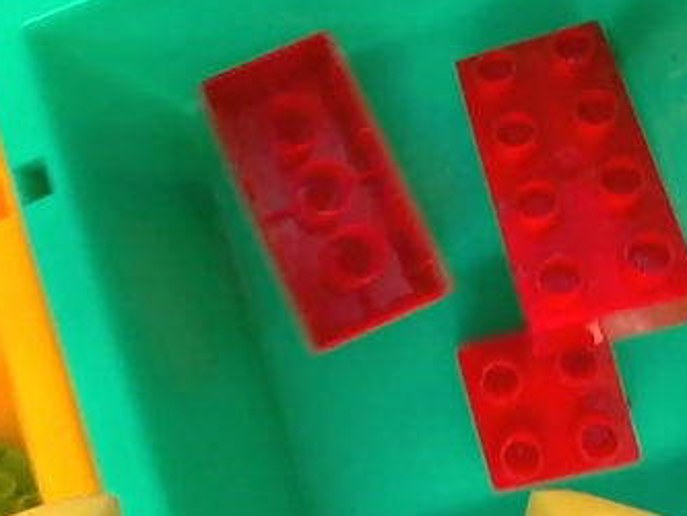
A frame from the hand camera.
distance camera the spot at (415, 126)
[inches] Round it. Tell me briefly.
8 inches or so.
Between the spot at (459, 380) and the spot at (40, 362), which is nearer the lens? Tell me briefly.
The spot at (40, 362) is closer.
Is the spot at (248, 159) located more distant from the camera compared to the spot at (67, 283)? (yes/no)
Yes
how far is the spot at (456, 34) from the spot at (415, 126) in real life
[inches] Round it. Tell me briefly.
~1 inch
